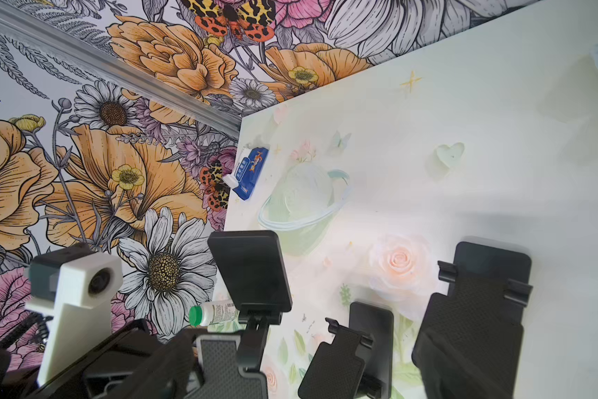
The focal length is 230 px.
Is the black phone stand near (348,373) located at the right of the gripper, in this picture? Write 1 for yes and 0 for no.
1
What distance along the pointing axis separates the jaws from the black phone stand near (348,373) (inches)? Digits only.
4.2
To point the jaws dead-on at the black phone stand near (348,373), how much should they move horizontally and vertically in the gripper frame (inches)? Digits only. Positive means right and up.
(2.1, -8.1)
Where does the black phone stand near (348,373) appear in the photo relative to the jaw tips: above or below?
below
